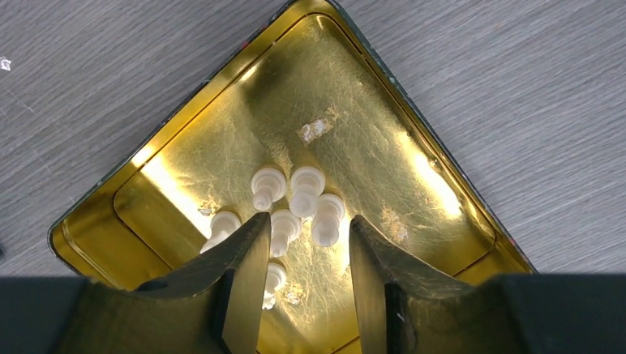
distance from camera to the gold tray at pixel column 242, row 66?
Roughly 7.2 inches
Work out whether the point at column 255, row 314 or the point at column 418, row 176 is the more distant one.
The point at column 418, row 176
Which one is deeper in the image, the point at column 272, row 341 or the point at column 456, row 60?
The point at column 272, row 341
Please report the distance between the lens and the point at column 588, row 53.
Roughly 7.0 inches
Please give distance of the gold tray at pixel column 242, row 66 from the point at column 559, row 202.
Roughly 7.6 inches
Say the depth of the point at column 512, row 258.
Roughly 7.2 inches
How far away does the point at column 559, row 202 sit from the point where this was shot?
Roughly 7.8 inches
